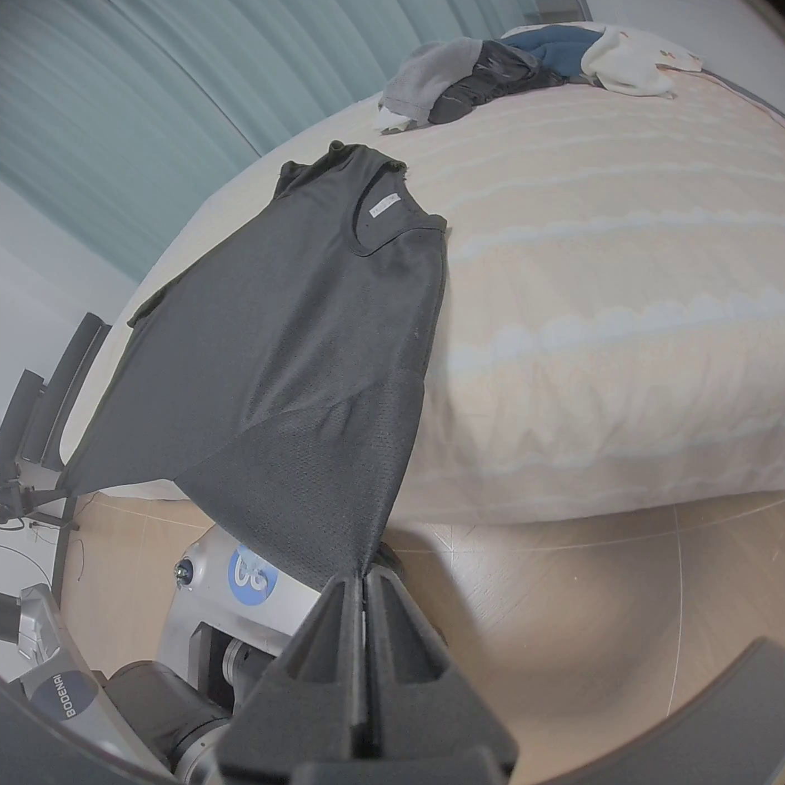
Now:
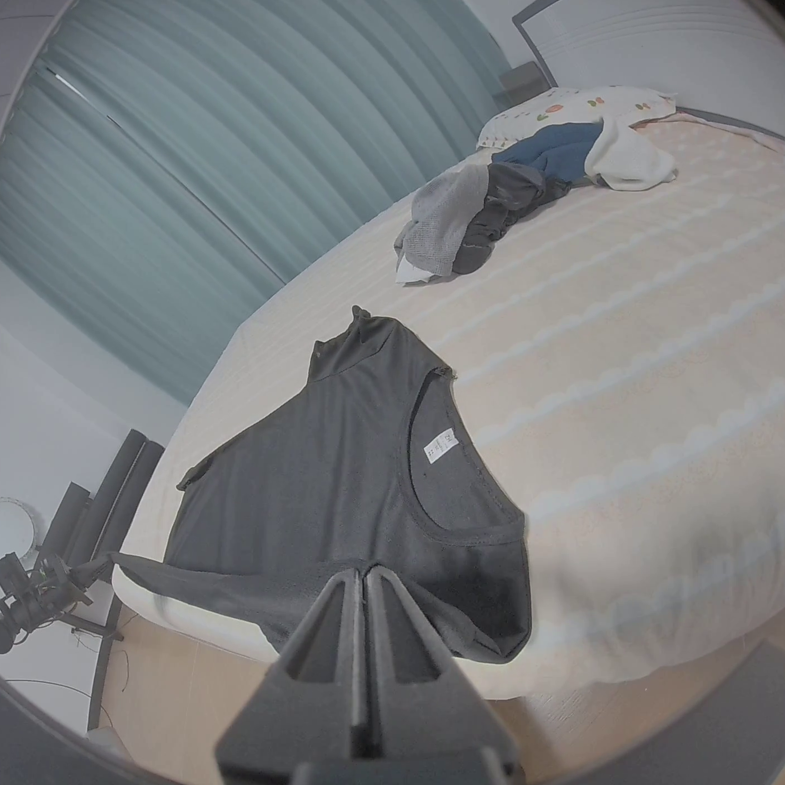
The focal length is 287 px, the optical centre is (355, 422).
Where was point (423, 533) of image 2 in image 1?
[349, 282]
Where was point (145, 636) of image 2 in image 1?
[99, 523]
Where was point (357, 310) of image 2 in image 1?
[333, 144]
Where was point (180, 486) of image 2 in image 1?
[130, 323]
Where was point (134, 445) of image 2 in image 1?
[90, 329]
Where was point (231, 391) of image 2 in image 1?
[191, 246]
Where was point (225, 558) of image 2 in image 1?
[159, 368]
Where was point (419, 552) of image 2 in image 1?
[342, 297]
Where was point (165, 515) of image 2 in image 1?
[112, 366]
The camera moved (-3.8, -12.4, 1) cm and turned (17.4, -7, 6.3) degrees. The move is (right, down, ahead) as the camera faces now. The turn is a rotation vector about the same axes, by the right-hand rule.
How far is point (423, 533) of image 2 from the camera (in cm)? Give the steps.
In image 1: (349, 282)
Lens distortion: too large to triangulate
Depth: about 21.1 cm
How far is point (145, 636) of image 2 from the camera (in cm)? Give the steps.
In image 1: (99, 523)
Lens distortion: too large to triangulate
Depth: about 120.3 cm
